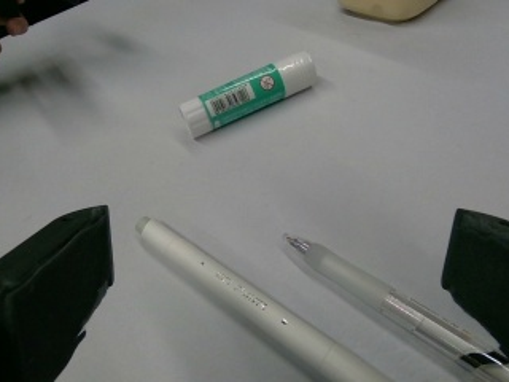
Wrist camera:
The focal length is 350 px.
Cropping slivers off the image's upper edge, which object is lost sooner, the white-capped tube at [285, 77] or the white pen at [476, 357]? Answer: the white-capped tube
Moving the white pen at [476, 357] only sideways to close the gap with the white-capped tube at [285, 77], does it go right or left? Answer: left
Which would survive longer if the image were gradually cropped from the left: the white-capped tube at [285, 77] or the white pen at [476, 357]? Answer: the white pen
If this were one lens of a stereo pair, which would show the larger disparity between left and right images: the white-capped tube at [285, 77] or the white pen at [476, 357]? Answer: the white pen
If the camera were focused on the white pen at [476, 357], would switching to the white-capped tube at [285, 77] mean focusing farther away? Answer: yes
